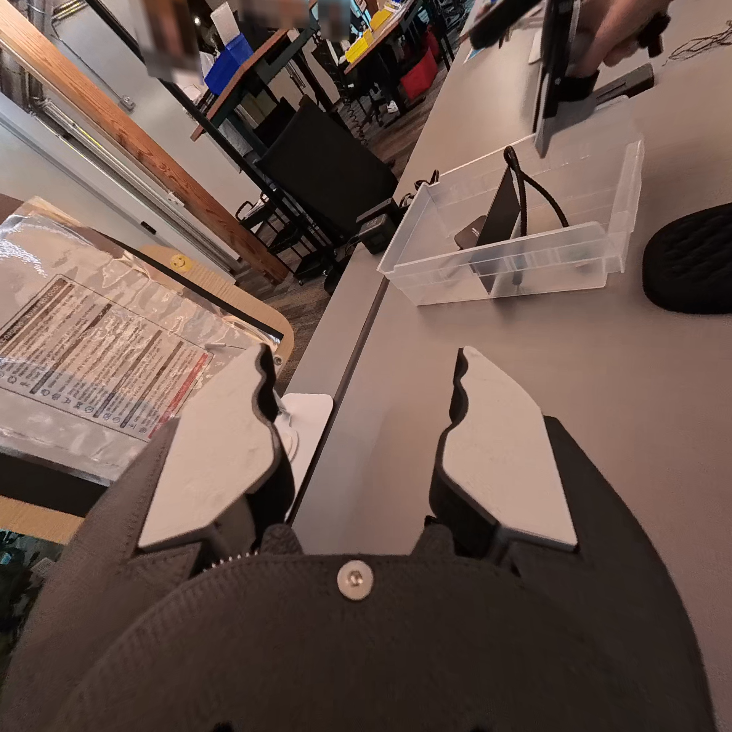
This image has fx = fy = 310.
> How far would I have to move to get from point (578, 299) to point (40, 371) in a straight line?
(1) 59.8 cm
(2) 30.9 cm
(3) 15.9 cm
1
> How far would I have to move to get from point (140, 216) to point (399, 158) in a straight line?
(1) 150.0 cm
(2) 549.1 cm
(3) 287.0 cm
(4) 1050.4 cm
3
> How far would I have to move to get from point (595, 317) to point (444, 197) in a straight line?
(1) 34.0 cm
(2) 130.8 cm
(3) 66.7 cm
(4) 17.3 cm
1
> What's the distance from my viewpoint to point (40, 371)?
(1) 18.2 cm
(2) 55.0 cm
(3) 10.5 cm
(4) 31.7 cm
4
